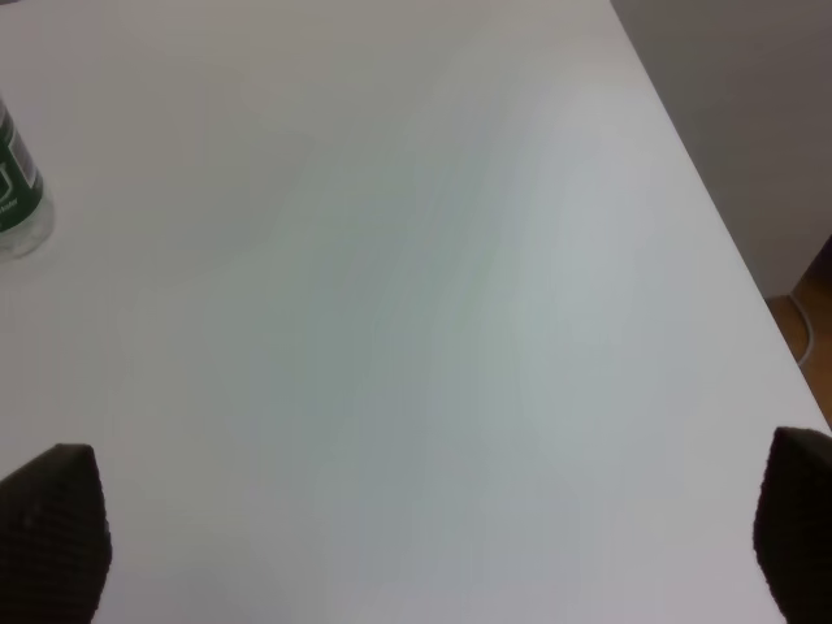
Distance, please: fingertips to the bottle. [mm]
360 mm
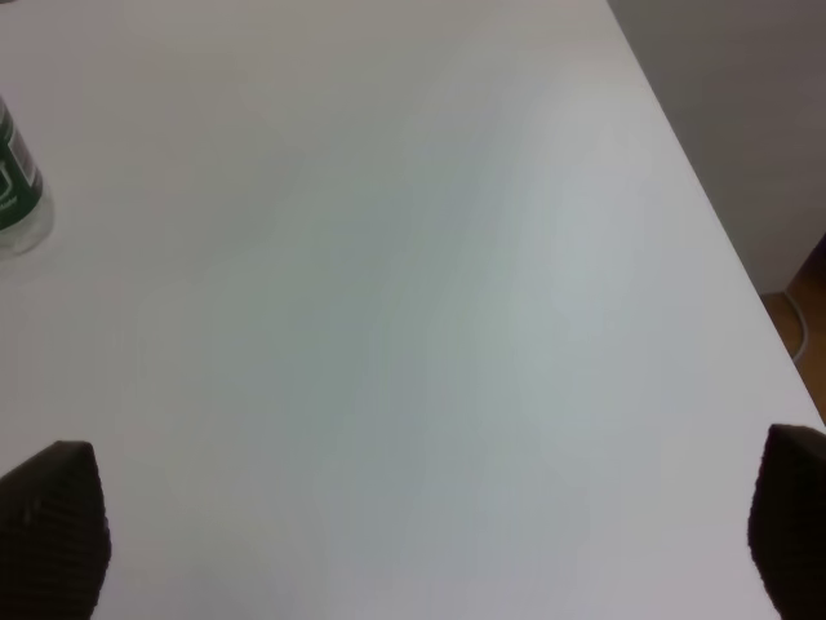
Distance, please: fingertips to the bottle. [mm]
360 mm
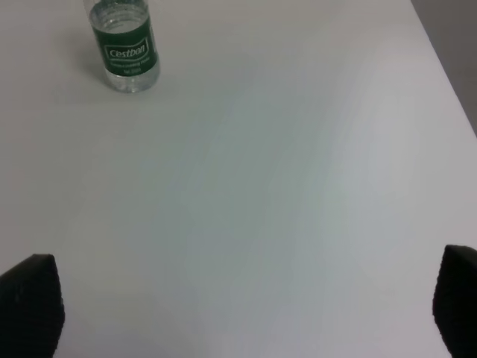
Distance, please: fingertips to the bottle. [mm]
368 mm
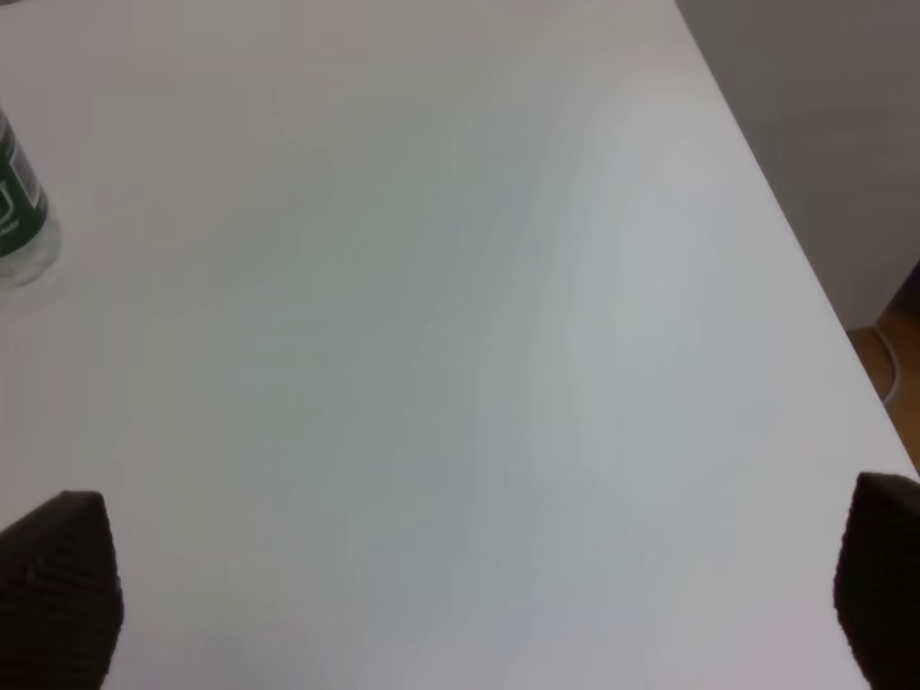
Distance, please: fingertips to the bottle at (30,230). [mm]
360 mm
